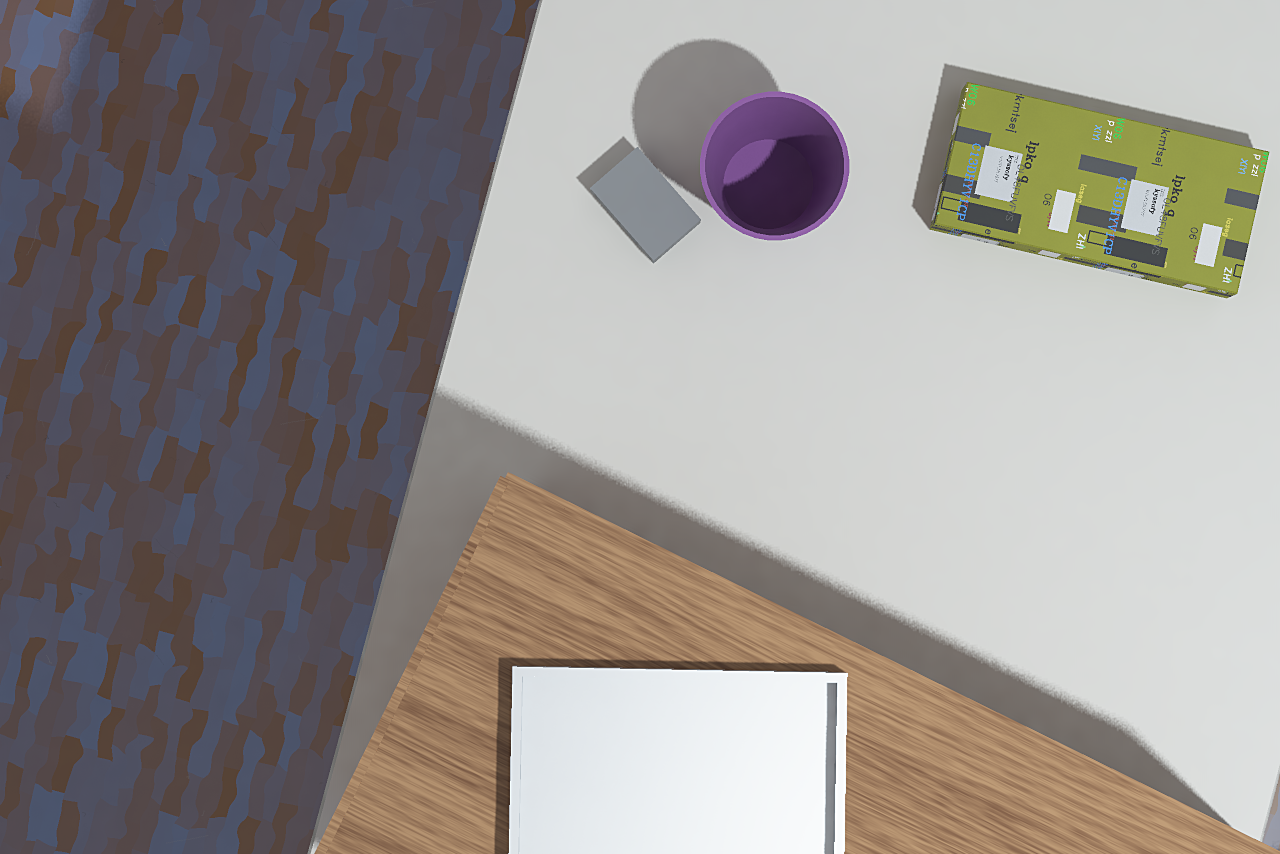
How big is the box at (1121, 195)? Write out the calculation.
Actual size ≈ 18.6 cm
Edge pixels: (947, 155), (1252, 226)
Apparent size = √((1252 - 947)² + (226 - 155)²) = 313 px
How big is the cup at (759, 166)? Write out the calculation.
Actual size ≈ 8.6 cm
Edge pixels: (700, 166), (848, 166)
Apparent size = 848 - 700 = 148 px
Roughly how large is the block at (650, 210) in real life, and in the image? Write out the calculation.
Actual size ≈ 5.8 cm
Edge pixels: (613, 168), (677, 241)
Apparent size = √((677 - 613)² + (241 - 168)²) = 97 px
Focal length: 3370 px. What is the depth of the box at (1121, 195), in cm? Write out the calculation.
Distance from the camera = focal length × actual size / apparent size = 3370 × 18.6 / 313 = 200.3 cm
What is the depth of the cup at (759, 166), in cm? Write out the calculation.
Distance from the camera = focal length × actual size / apparent size = 3370 × 8.6 / 148 = 195.8 cm
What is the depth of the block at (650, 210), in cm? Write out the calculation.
Distance from the camera = focal length × actual size / apparent size = 3370 × 5.8 / 97 = 201.5 cm
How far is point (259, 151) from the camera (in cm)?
286.7
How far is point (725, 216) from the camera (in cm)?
193.8
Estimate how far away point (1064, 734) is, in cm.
202.9
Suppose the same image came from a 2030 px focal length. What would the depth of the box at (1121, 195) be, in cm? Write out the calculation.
Distance from the camera = focal length × actual size / apparent size = 2030 × 18.6 / 313 = 120.6 cm
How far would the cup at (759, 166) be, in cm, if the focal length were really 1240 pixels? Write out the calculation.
Distance from the camera = focal length × actual size / apparent size = 1240 × 8.6 / 148 = 72.1 cm
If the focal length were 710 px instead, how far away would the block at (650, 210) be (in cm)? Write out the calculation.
Distance from the camera = focal length × actual size / apparent size = 710 × 5.8 / 97 = 42.5 cm
